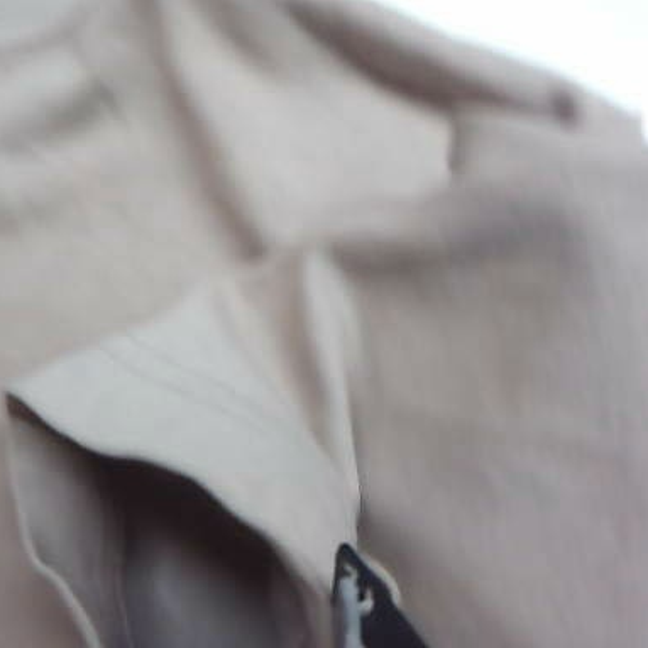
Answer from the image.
Along the gripper's pointing direction, the T-shirt at (149,266) lies ahead of the fingertips by 10.4 centimetres.
